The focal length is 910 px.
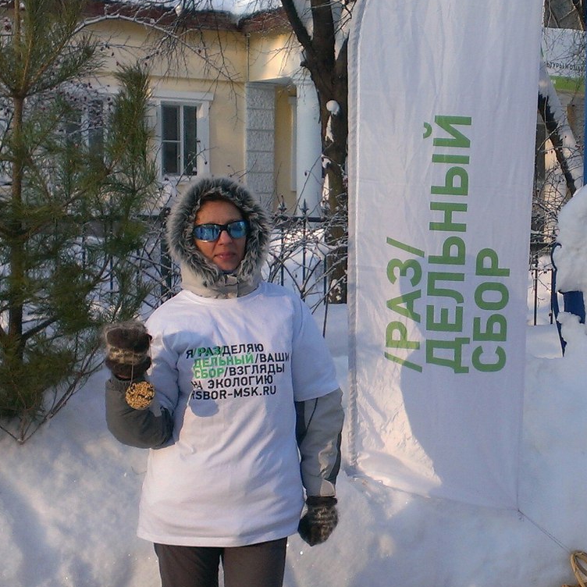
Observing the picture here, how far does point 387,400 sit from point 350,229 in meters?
0.70

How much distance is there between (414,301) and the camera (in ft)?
11.7

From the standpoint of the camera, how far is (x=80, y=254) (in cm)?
316

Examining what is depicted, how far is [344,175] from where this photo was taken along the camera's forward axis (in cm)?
698

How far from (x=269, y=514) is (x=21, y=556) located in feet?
3.31

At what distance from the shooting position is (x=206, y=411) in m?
2.56

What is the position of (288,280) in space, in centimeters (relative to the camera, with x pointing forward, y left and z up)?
(648, 4, 9)

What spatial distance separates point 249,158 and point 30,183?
12698 millimetres

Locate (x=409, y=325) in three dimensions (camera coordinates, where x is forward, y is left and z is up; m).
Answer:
(3.59, -0.45, -0.13)

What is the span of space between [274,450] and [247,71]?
12.9m

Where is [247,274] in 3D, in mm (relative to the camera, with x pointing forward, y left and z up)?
(2641, 133, 56)

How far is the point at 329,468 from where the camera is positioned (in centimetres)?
269

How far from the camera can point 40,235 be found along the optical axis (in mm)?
3111

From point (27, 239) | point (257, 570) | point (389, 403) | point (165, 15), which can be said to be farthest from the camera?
point (165, 15)

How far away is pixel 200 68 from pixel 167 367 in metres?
12.1

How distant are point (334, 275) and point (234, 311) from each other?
3.83 metres

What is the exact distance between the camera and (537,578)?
3638 mm

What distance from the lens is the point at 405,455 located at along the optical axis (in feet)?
12.1

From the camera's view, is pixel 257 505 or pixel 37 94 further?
pixel 37 94

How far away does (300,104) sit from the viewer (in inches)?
531

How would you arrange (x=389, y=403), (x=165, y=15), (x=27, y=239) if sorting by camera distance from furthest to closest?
1. (x=165, y=15)
2. (x=389, y=403)
3. (x=27, y=239)

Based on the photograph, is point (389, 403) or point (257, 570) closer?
point (257, 570)

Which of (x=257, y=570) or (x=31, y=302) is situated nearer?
(x=257, y=570)
